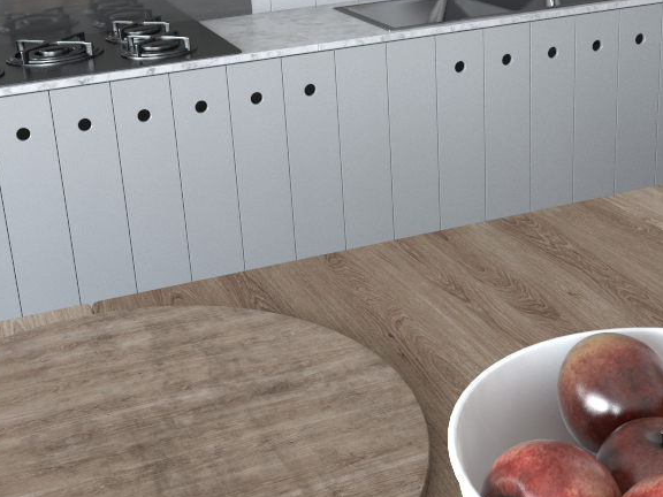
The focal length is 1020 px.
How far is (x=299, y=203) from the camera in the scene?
2.86 meters

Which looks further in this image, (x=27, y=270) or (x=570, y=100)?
(x=570, y=100)

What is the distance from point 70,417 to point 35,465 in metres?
0.08

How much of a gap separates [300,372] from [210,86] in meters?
1.68

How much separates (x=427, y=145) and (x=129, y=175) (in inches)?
34.1

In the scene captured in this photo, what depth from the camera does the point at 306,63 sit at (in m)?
2.72

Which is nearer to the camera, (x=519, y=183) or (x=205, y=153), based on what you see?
(x=205, y=153)

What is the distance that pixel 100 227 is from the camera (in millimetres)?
2681

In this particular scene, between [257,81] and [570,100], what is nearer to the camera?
[257,81]

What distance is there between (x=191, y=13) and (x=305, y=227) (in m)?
0.80

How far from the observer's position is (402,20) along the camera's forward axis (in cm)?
326

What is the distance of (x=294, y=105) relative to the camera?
2749 mm

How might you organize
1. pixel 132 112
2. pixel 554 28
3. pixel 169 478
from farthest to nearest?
pixel 554 28, pixel 132 112, pixel 169 478

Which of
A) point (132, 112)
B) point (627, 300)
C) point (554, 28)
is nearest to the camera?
point (627, 300)

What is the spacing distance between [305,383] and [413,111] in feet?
6.28

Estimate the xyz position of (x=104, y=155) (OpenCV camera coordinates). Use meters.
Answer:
(-0.59, -0.24, 2.61)

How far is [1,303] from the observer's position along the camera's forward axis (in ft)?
8.73

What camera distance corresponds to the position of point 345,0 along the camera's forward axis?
3.30 m

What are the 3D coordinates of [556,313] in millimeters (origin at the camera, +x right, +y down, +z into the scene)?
(266, 76, 1215)

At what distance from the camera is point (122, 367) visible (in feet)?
3.67

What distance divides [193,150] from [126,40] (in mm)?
434

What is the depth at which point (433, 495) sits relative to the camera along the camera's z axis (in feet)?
3.01

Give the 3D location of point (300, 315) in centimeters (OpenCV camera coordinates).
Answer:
(-4, 8, 125)
